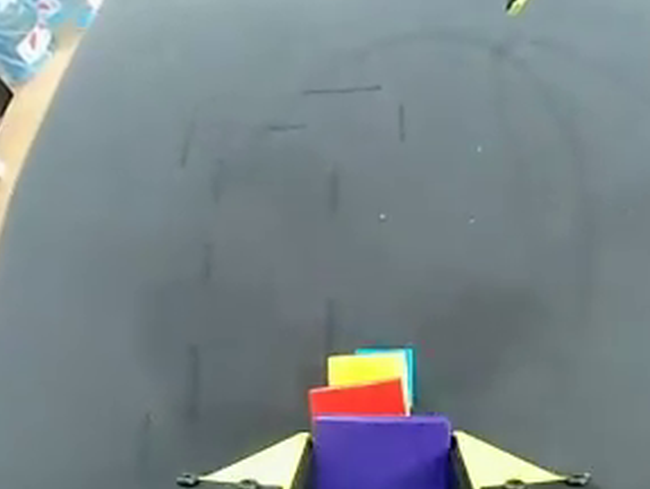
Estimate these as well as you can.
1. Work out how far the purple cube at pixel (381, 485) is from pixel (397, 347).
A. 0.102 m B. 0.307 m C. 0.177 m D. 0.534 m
C
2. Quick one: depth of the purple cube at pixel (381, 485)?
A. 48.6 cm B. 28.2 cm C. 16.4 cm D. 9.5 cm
D
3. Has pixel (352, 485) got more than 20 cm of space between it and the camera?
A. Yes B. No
B
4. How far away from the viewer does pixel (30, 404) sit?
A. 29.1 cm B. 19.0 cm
A
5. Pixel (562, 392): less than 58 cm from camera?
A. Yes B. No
A
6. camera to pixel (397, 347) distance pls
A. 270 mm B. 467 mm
A
